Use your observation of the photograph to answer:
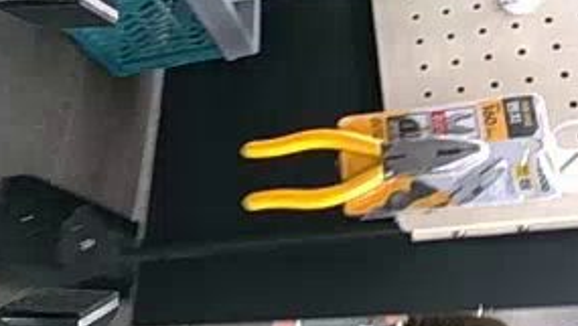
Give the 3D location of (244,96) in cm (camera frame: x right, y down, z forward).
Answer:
(-4.9, -7.5, 49.4)

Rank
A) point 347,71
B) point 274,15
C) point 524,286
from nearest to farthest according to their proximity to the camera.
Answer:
1. point 524,286
2. point 347,71
3. point 274,15

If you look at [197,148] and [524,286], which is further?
[197,148]

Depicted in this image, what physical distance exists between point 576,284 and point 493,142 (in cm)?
15.5

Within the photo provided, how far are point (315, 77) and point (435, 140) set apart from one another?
0.218 meters

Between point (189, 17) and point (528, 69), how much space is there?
1.088 ft

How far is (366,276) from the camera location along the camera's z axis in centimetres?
38.3

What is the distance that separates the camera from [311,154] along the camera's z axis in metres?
0.445

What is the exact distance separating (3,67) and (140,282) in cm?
22.9

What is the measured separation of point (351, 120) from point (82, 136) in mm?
249

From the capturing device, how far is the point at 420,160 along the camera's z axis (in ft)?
0.923

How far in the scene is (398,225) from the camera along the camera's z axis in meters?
0.359

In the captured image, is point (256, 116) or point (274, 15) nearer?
point (256, 116)

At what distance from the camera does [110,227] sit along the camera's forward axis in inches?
16.44

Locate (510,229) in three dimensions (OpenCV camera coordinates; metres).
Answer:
(0.182, 0.055, 0.352)

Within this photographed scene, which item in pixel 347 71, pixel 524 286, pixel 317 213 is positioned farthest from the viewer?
pixel 347 71

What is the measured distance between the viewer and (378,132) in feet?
0.982

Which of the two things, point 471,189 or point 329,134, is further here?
point 329,134

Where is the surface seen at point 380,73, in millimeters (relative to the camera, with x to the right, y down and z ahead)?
(86, -85, 411)

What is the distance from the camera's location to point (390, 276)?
0.377 metres

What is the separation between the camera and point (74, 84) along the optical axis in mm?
401

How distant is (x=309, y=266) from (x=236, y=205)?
0.328 ft

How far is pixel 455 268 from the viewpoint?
363 mm
